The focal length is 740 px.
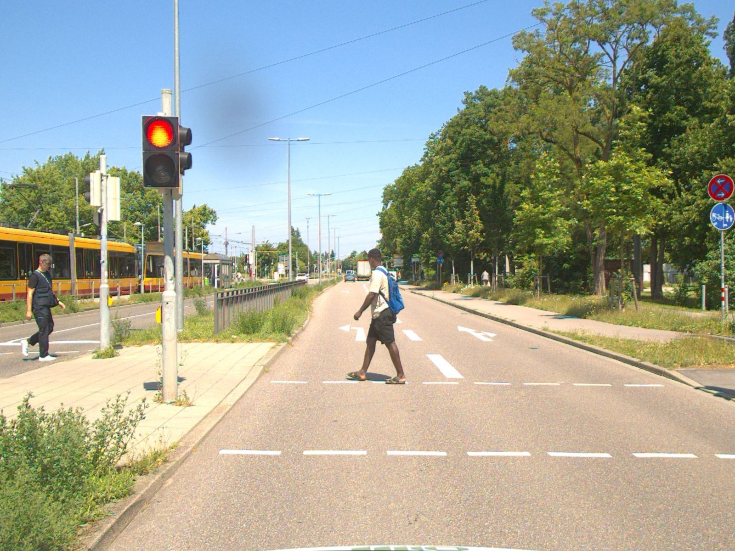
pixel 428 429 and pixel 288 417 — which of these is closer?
pixel 428 429

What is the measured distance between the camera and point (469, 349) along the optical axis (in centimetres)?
1462

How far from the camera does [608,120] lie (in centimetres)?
3621

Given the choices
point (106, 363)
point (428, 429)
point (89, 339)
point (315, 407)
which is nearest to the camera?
point (428, 429)

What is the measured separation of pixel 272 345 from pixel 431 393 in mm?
5668

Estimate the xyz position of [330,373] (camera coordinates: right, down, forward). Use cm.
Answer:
(-56, 141, 1117)

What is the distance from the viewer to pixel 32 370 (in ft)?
39.1

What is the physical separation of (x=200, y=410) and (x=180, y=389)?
638 mm

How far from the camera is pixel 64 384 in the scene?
935 cm

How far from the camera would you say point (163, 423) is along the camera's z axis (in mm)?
7109

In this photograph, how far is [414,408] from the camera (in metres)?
8.36

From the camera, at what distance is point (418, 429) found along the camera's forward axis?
7134 millimetres

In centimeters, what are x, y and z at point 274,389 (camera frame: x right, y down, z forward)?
(-120, 140, 956)

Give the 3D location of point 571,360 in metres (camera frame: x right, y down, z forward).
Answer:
(3.59, 1.42, 13.04)

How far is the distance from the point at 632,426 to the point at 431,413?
205cm

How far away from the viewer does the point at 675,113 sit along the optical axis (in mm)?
36528

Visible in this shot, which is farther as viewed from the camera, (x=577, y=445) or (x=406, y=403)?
(x=406, y=403)

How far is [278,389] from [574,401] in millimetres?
3698

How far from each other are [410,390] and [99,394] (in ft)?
12.4

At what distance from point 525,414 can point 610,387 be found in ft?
7.89

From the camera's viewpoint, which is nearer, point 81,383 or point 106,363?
point 81,383

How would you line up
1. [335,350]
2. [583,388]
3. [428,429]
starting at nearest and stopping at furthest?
[428,429] < [583,388] < [335,350]

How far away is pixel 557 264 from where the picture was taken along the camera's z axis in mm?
43392
